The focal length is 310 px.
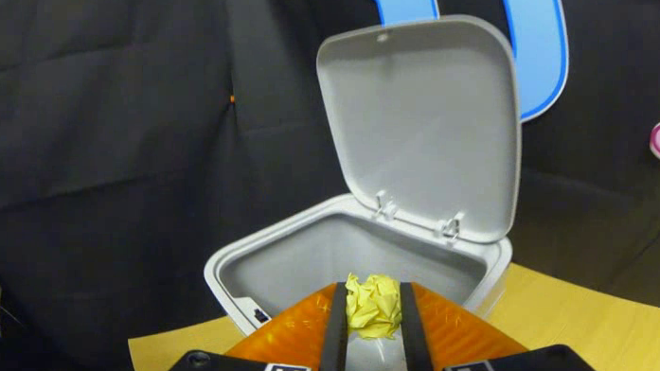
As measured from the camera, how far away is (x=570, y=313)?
13.88 inches

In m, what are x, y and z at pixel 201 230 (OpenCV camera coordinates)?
(-0.333, 0.136, 0.724)

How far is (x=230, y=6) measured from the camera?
0.413m

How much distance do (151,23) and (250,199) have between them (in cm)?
50.0

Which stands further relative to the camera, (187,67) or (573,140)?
(187,67)

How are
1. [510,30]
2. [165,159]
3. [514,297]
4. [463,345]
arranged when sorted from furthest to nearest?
[165,159]
[514,297]
[510,30]
[463,345]

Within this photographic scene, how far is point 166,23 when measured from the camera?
1.563 feet

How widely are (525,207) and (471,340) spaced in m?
0.446

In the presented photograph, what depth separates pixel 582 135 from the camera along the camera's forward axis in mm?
313

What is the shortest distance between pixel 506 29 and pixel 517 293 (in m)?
0.491

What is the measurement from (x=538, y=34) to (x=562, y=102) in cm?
11.6

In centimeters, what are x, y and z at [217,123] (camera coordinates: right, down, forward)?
(-21.8, -12.8, 53.8)

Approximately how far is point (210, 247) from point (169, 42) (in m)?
0.566

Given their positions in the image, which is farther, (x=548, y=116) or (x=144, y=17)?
(x=144, y=17)

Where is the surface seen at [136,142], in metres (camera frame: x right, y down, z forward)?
(-0.452, -0.096, 0.589)

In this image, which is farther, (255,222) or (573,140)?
(255,222)

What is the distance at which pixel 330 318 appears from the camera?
10.8 cm

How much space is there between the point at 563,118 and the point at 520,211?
195 millimetres

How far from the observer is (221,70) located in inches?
18.75

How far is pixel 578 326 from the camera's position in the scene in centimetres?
32.2

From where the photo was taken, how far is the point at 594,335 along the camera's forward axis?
0.288 m

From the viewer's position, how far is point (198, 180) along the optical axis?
637 millimetres

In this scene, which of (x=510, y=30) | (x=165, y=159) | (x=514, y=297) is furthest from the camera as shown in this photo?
(x=165, y=159)
